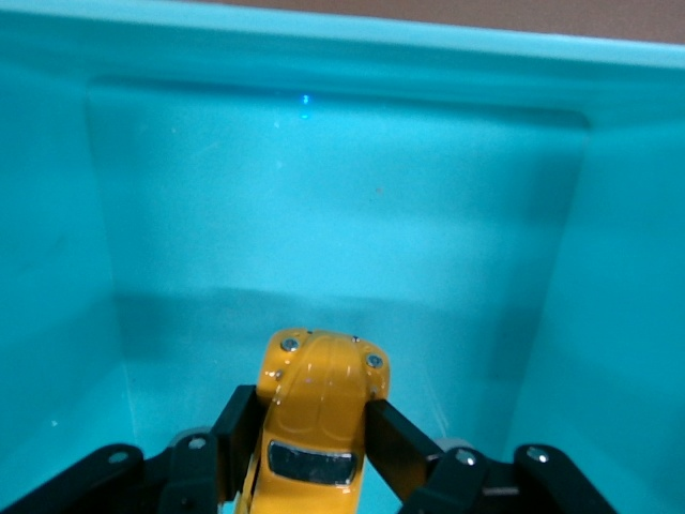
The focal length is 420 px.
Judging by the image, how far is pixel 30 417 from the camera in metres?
0.163

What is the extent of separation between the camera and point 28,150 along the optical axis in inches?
5.88

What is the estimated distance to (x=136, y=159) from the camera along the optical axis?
0.181 metres

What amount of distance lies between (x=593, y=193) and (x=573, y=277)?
0.040 m

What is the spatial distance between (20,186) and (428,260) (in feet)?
0.558

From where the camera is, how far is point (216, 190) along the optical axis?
18.6cm

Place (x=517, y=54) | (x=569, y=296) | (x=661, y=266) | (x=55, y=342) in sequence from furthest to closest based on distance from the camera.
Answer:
(x=569, y=296) → (x=55, y=342) → (x=661, y=266) → (x=517, y=54)

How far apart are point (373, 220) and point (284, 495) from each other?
0.388ft

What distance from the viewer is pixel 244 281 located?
203 millimetres

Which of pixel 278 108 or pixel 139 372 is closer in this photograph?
pixel 278 108

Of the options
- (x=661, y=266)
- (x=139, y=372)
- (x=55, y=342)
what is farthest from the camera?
(x=139, y=372)

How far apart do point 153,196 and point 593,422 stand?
217 millimetres

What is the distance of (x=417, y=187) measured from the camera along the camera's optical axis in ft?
0.627

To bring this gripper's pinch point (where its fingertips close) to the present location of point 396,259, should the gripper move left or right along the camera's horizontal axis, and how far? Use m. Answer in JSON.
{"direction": "right", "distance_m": 0.036}

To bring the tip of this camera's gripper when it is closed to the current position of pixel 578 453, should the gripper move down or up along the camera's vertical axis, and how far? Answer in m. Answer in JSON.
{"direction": "down", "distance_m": 0.028}

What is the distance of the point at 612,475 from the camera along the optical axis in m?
0.164

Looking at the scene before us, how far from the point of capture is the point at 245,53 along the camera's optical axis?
102mm

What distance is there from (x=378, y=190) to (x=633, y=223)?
0.104 meters

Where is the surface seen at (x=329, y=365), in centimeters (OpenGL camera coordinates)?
(-0.5, -3.5, -13.6)

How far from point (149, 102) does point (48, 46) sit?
0.061 metres

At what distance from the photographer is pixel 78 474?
0.101 m

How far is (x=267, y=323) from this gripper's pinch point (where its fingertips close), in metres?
0.062

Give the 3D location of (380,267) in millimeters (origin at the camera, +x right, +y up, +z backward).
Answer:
(17, -4, -204)

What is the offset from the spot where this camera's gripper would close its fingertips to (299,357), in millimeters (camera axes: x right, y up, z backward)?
(-5, 27, 24)

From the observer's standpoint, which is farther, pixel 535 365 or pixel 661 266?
pixel 535 365

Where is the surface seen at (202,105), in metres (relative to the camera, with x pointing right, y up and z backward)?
(-0.060, 0.064, -0.173)

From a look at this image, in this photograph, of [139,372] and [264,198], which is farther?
[139,372]
